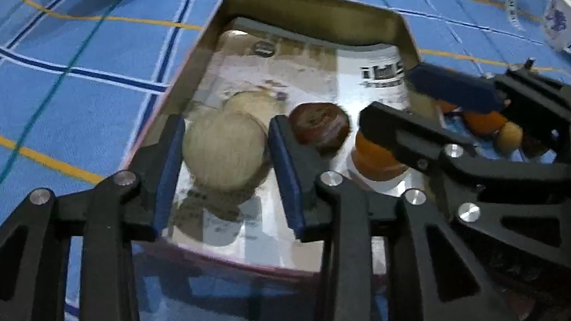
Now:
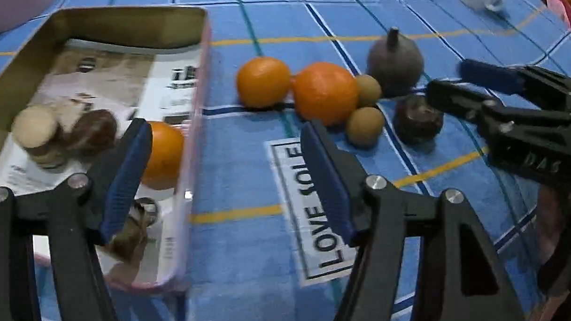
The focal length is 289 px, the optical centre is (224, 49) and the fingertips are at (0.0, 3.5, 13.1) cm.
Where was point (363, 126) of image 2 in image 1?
[511, 138]
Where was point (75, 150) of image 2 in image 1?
[315, 146]
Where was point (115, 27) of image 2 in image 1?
[299, 14]
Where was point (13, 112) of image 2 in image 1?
[186, 93]
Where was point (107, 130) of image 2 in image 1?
[346, 126]
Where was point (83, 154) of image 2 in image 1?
[320, 151]
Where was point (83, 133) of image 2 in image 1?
[323, 127]
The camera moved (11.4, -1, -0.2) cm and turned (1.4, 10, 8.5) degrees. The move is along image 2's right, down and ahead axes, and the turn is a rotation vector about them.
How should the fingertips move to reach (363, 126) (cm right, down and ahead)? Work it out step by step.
In image 1: (511, 138)
Lens distortion: too large to triangulate
Estimated depth: about 16.5 cm
Right of the camera: about 8.9 cm
Down from the camera: about 4.9 cm
From the fingertips = (right, down, depth) - fingertips = (8.9, 4.9, 16.5) - (0.0, 3.5, 13.1) = (8.9, 1.4, 3.4) cm
Would closing now pinch that exact spot? no
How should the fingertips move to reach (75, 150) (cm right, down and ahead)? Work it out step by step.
In image 1: (315, 146)
Lens distortion: too large to triangulate
Estimated depth: about 14.0 cm
Right of the camera: about -8.4 cm
Down from the camera: about 5.7 cm
From the fingertips = (right, down, depth) - fingertips = (-8.4, 5.7, 14.0) - (0.0, 3.5, 13.1) = (-8.4, 2.2, 0.9) cm
Would closing now pinch that exact spot? no
